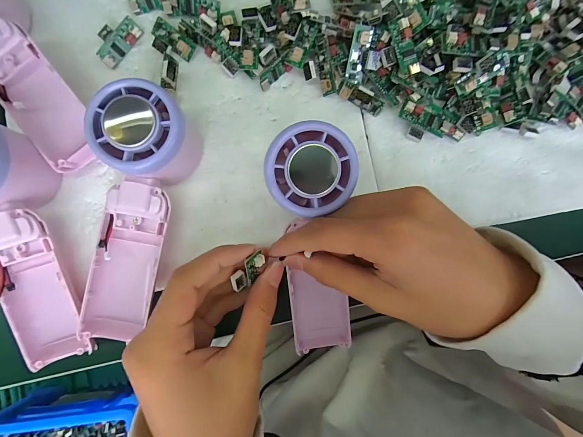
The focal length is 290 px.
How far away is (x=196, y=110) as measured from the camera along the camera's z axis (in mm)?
228

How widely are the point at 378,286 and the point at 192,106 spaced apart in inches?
7.46

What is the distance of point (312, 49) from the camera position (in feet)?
0.726

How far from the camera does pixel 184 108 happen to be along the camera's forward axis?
0.745 feet

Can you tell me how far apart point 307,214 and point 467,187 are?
0.478 ft

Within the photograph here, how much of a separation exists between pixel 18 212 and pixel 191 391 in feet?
0.519

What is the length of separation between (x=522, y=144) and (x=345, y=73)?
157 millimetres

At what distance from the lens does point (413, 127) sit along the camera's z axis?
0.750 ft

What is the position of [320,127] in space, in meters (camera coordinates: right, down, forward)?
(0.016, -0.052, 0.168)

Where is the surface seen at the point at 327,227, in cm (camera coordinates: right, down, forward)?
(2.0, 0.5, 16.5)

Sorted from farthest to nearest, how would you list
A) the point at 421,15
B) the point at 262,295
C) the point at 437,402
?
the point at 437,402 → the point at 421,15 → the point at 262,295

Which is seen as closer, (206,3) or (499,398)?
(206,3)

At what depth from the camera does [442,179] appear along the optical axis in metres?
0.235

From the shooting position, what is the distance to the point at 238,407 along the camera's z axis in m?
0.159

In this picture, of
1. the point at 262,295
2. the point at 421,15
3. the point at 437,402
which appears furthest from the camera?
the point at 437,402

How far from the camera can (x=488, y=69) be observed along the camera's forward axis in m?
0.213

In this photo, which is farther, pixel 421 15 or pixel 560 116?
pixel 560 116

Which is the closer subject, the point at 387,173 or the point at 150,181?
the point at 150,181

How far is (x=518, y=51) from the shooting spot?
0.747 feet

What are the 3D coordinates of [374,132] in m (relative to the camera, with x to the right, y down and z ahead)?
(0.068, -0.070, 0.237)

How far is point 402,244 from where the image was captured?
0.457 ft

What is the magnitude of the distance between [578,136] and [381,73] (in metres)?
0.175

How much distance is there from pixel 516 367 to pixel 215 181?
0.749 ft
